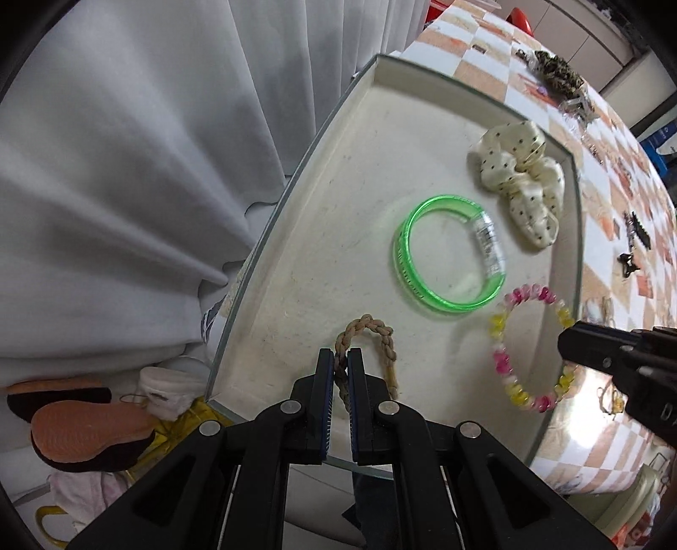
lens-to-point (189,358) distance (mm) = 625
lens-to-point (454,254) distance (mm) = 162
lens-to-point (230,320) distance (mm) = 125
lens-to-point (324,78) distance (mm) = 474
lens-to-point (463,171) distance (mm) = 173
